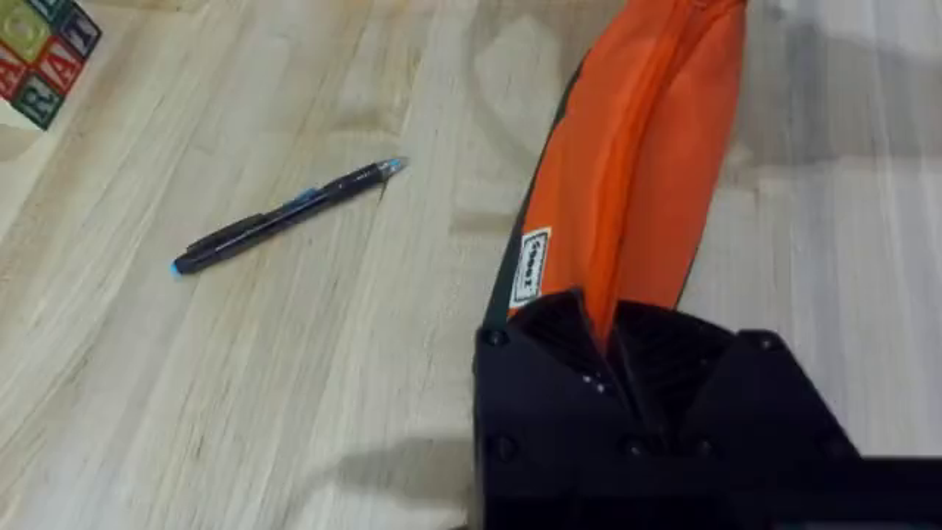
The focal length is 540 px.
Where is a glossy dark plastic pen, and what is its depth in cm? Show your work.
Location: (250, 230)
Edges: (171, 269), (404, 158)
Apparent size = sqrt((404 - 171)^2 + (269 - 158)^2) = 258 px
Actual size: about 14.7 cm
Distance = focal length * actual size / apparent size = 540 * 14.7 / 258 = 30.8 cm
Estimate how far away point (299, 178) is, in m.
0.329
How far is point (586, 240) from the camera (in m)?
0.195
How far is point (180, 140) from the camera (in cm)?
34.9
